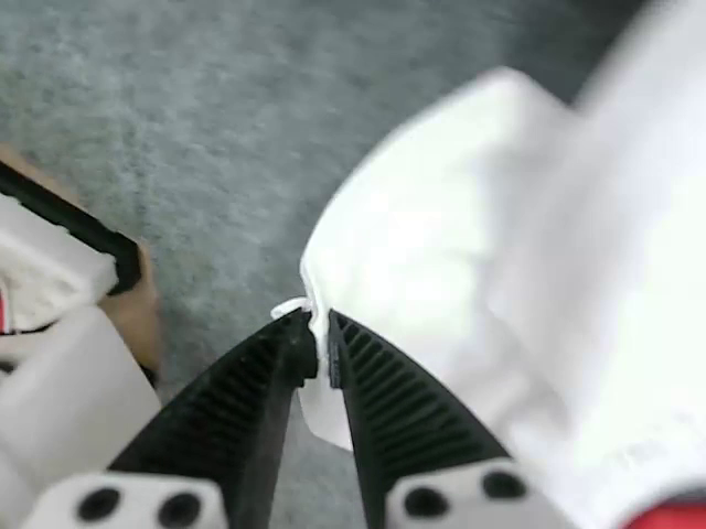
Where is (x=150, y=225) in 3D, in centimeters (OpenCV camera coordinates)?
(-5.8, -1.0, 14.7)

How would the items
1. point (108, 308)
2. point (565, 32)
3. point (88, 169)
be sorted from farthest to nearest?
1. point (108, 308)
2. point (88, 169)
3. point (565, 32)

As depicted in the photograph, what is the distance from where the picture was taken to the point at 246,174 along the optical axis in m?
0.137

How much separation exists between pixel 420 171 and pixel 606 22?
5.2cm

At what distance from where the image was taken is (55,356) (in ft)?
0.390

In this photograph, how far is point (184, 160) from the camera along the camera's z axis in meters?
0.137

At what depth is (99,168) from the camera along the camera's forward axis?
5.50 inches

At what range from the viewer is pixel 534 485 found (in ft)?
0.252

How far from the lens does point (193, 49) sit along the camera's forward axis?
123mm

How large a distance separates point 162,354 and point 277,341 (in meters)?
0.070

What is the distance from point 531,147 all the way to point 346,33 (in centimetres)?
5.2

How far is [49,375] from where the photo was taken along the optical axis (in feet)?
0.383

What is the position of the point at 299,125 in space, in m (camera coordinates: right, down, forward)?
(-0.012, -0.034, 0.130)

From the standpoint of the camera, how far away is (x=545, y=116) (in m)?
0.121

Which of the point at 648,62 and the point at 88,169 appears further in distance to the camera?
the point at 88,169

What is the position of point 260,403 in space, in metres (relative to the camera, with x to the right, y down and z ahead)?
(-0.017, 0.029, 0.100)

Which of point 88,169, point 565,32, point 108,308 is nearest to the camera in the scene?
point 565,32

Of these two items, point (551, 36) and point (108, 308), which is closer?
point (551, 36)

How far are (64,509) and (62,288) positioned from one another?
8.4cm

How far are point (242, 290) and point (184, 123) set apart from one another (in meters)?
0.052

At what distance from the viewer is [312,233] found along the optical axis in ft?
0.462
